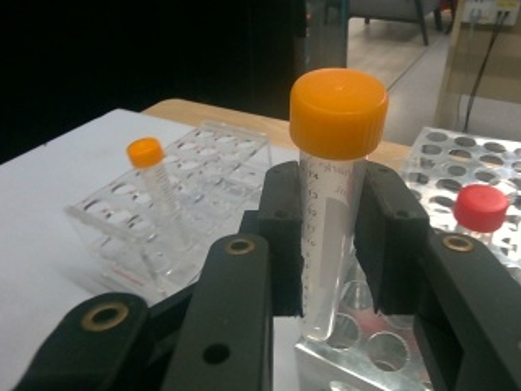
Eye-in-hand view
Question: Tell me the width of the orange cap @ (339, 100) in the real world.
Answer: Approx. 18mm

